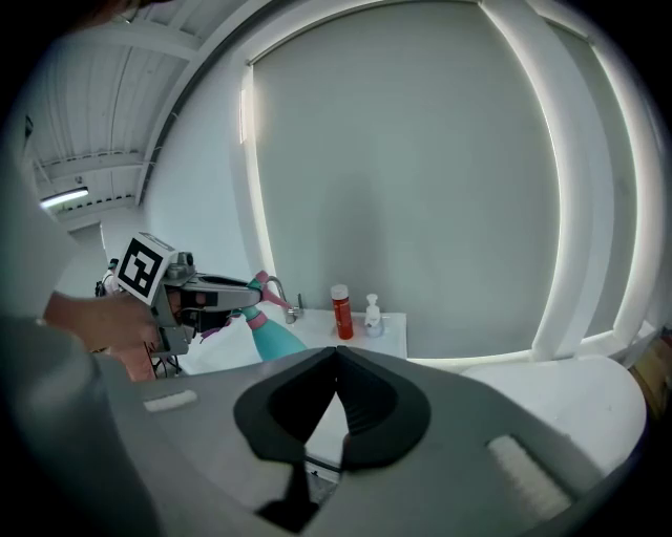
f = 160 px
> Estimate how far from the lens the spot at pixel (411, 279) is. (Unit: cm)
around 67.6 cm
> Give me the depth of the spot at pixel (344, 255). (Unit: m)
around 0.754 m
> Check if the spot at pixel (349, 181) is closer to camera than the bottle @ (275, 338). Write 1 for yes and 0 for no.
0
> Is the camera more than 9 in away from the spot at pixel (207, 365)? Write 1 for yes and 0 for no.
1
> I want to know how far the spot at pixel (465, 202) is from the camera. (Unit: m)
around 0.505 m
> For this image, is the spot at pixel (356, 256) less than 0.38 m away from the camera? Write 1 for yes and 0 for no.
0
